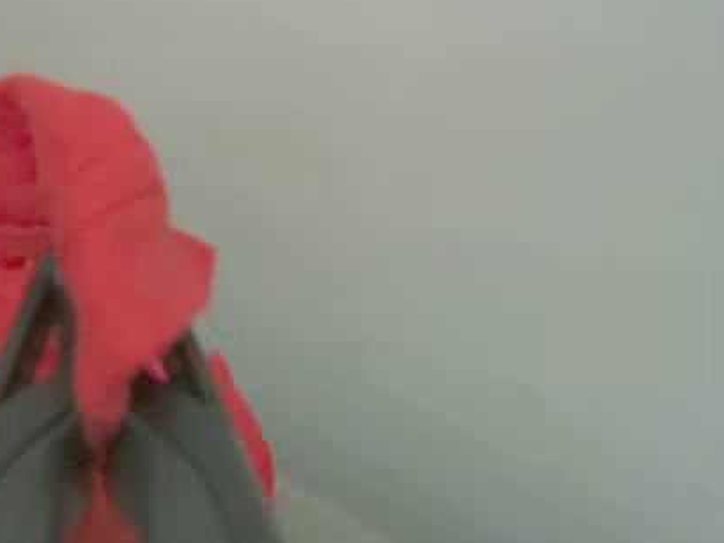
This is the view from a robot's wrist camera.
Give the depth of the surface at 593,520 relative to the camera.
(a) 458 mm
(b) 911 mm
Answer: (a) 458 mm
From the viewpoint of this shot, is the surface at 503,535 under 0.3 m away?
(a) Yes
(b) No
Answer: (b) No
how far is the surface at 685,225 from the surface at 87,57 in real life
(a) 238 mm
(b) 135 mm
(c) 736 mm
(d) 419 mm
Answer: (a) 238 mm
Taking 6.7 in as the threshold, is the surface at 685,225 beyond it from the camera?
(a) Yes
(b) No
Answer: (a) Yes
